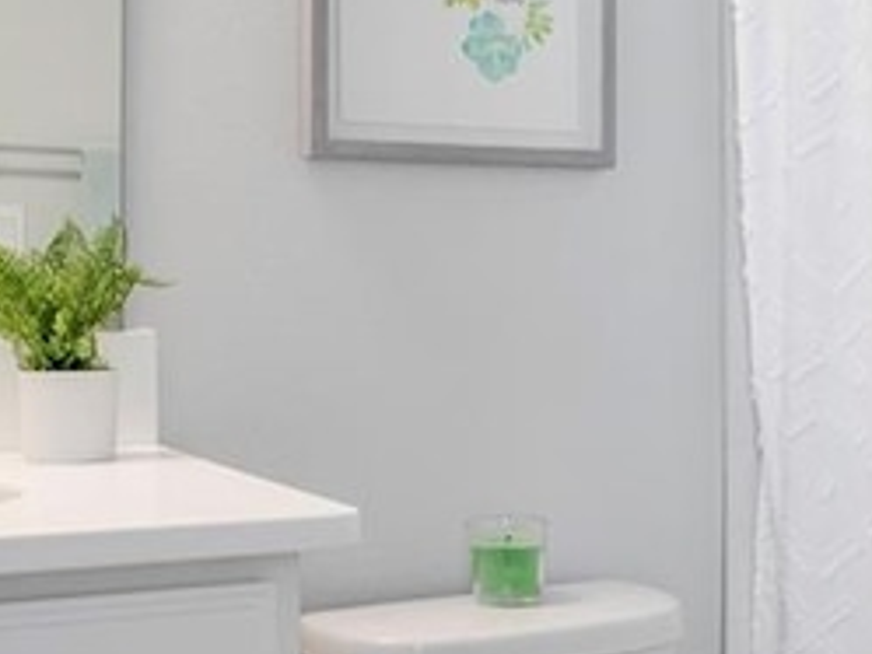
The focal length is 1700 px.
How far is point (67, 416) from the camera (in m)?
1.650
